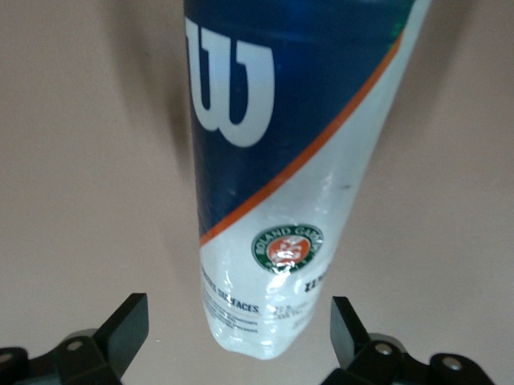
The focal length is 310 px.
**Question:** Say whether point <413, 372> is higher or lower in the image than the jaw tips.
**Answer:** In the image, point <413, 372> appears lower than the jaw tips.

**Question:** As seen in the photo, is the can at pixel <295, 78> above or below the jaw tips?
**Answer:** The can at pixel <295, 78> appears above the jaw tips in the photo.

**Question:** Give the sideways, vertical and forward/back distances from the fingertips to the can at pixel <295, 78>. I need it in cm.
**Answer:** Using the gripper's own axes, the move from the fingertips to the can at pixel <295, 78> is 1.9 centimeters to the right, 9.9 centimeters up and 7.8 centimeters back.

